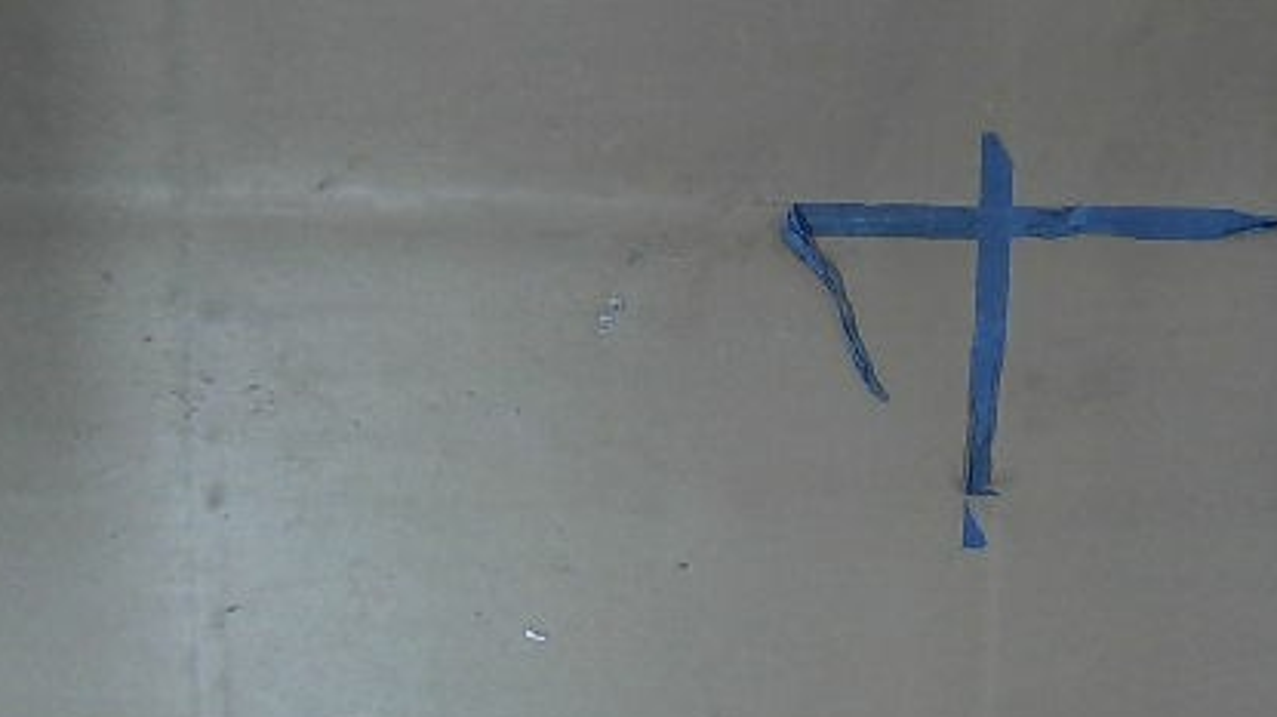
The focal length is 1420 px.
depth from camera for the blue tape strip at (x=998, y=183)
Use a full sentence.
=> The distance between the lens and the blue tape strip at (x=998, y=183) is 0.437 metres.
